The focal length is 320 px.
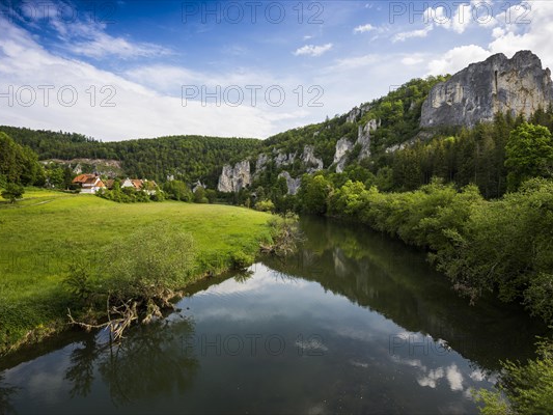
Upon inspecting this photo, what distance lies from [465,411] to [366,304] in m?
11.6

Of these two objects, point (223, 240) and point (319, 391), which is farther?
point (223, 240)

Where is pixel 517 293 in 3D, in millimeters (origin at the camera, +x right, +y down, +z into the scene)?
(16169, 5753, 20817)

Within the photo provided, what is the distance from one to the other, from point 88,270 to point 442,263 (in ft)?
94.0

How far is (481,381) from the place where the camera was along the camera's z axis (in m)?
14.4

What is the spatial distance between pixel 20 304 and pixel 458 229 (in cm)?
3296

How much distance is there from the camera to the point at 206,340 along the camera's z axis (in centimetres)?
1834

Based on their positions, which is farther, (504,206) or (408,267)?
(408,267)

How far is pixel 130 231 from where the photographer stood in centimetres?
3508

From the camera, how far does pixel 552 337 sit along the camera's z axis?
1647cm

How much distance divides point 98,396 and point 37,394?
98.0 inches

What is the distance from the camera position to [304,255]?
4018cm

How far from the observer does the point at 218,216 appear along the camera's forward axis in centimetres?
5408

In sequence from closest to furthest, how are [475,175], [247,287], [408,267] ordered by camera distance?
[247,287] < [408,267] < [475,175]

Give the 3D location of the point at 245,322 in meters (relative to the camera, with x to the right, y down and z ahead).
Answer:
(-2.04, 7.57, 20.84)

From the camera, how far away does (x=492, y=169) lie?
149ft

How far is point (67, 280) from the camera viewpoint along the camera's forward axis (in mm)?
18821

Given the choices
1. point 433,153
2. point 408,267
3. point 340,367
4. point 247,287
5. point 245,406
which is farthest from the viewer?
point 433,153

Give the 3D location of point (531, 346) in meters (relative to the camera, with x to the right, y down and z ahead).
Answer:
(13.63, 7.40, 16.53)

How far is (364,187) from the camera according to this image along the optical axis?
252ft

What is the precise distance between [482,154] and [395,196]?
14.6 meters

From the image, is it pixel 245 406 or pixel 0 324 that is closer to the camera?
pixel 245 406

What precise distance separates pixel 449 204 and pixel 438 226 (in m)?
4.22
